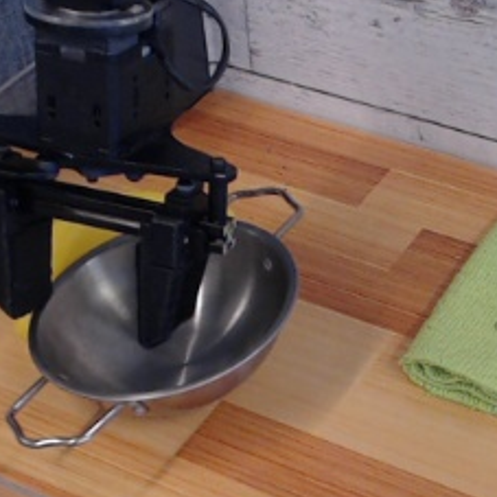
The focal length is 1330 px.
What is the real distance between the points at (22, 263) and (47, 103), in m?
0.07
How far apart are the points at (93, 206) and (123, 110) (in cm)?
3.7
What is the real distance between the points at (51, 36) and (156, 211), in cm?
6.3
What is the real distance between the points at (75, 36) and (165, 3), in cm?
4.6
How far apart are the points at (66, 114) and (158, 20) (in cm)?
4.5
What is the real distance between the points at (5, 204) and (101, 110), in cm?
5.4
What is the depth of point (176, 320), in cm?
47.2
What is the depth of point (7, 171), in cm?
45.6
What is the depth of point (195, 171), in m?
0.43
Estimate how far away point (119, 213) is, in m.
0.45
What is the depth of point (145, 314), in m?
0.45
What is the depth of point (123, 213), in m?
0.45
